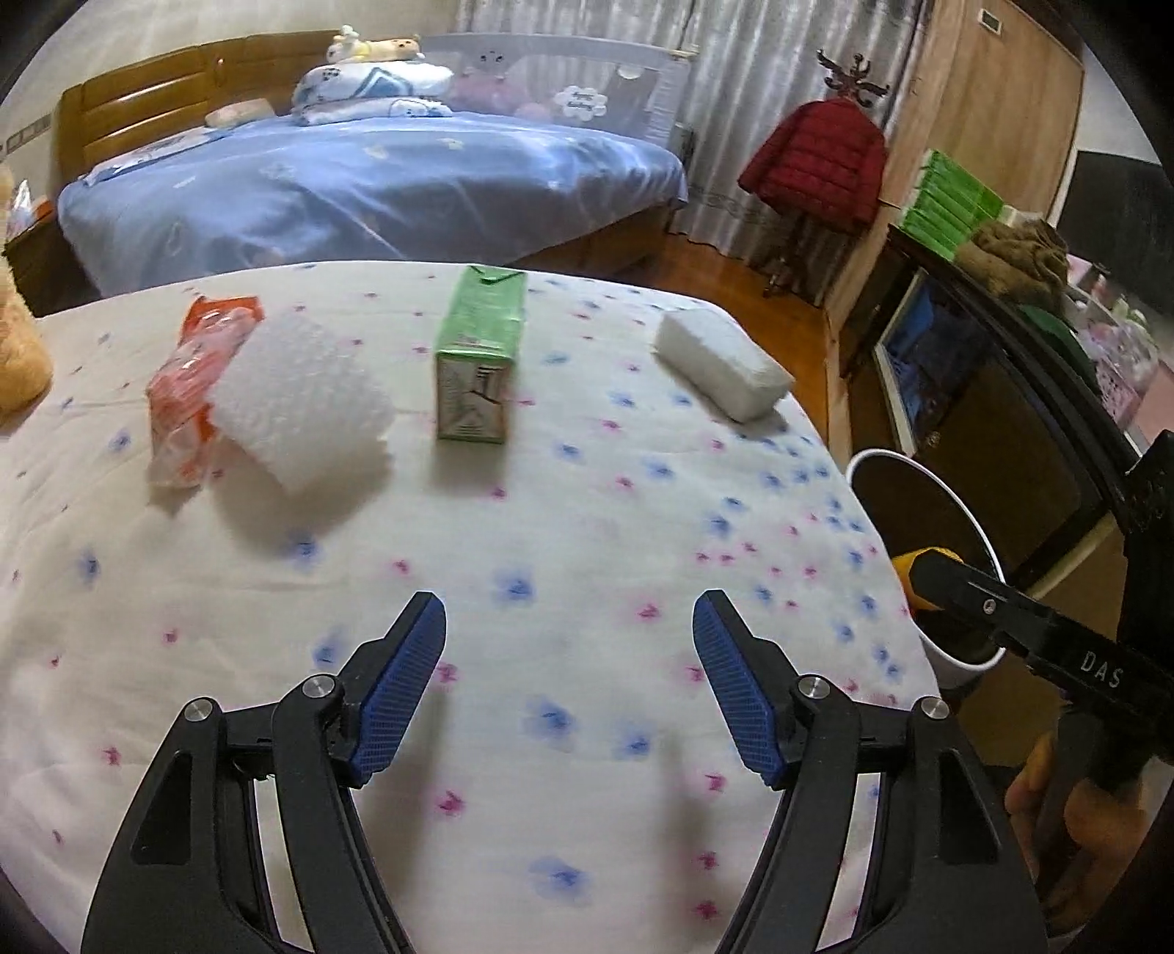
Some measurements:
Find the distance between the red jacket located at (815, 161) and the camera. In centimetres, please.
141.4 cm.

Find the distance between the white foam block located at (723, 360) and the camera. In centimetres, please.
23.5 cm.

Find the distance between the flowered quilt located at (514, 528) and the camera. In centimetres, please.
17.2 cm.

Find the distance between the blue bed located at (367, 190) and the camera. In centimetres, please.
42.4 cm.

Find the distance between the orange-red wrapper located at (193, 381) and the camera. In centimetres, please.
13.9 cm.

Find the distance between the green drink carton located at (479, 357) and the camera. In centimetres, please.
16.7 cm.

